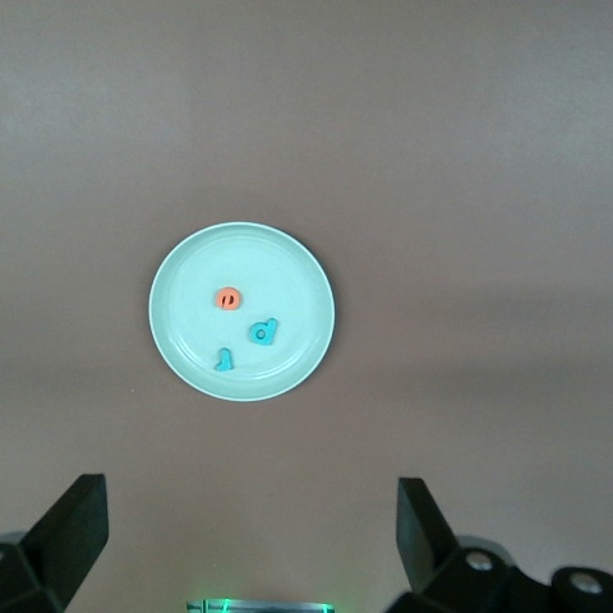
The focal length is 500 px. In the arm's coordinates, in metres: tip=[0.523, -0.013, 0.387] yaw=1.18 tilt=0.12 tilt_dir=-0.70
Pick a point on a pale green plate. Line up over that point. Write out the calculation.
Pale green plate: pixel (253, 258)
Where the gripper would land: (288, 283)
Offset right in the image ≈ -0.037 m
Offset up in the image ≈ 0.027 m
Image right, in the arm's axes = (cos(yaw), sin(yaw)) = (cos(1.18), sin(1.18)) = (0.381, 0.925)
Image up, in the arm's axes = (-sin(yaw), cos(yaw)) = (-0.925, 0.381)
Move = offset right * image right + offset up * image up = -0.037 * (0.381, 0.925) + 0.027 * (-0.925, 0.381) = (-0.039, -0.024) m
Target = tip + move = (0.523, -0.013) + (-0.039, -0.024) = (0.484, -0.037) m
Distance to move = sqrt((-0.039)^2 + (-0.024)^2) = 0.046 m
Lined up before the move (within 0.02 m)? 0.046 >= 0.02, so no
